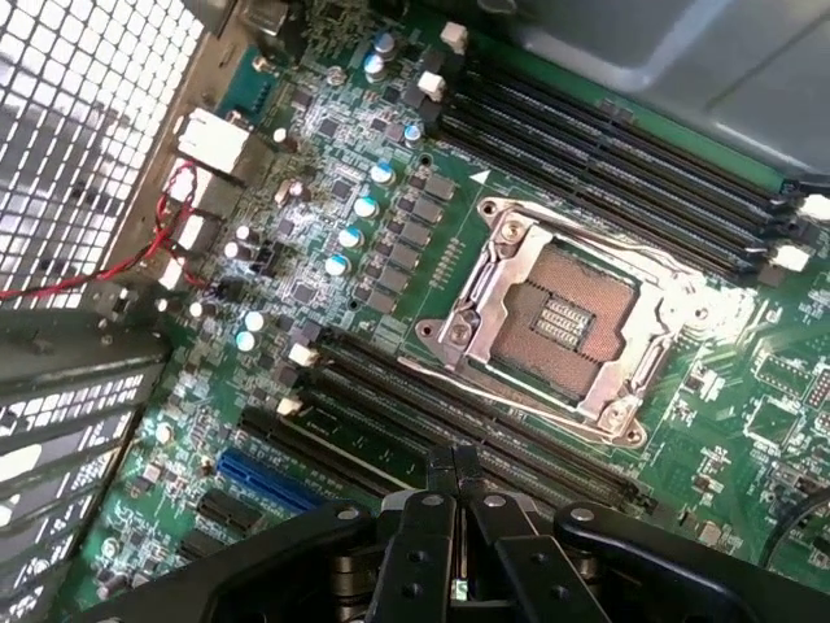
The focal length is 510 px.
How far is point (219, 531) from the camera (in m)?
0.222
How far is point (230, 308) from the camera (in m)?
0.220
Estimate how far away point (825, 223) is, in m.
0.197
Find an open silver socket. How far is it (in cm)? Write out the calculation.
Pixel: (559, 319)
Endpoints: (471, 272), (662, 363)
Apparent span = √((662 − 471)² + (363 − 272)²) = 212 px
Physical span ≈ 8.3 cm
Depth = focal length × physical span / apparent span = 510 × 8.3 / 212 = 20.0 cm
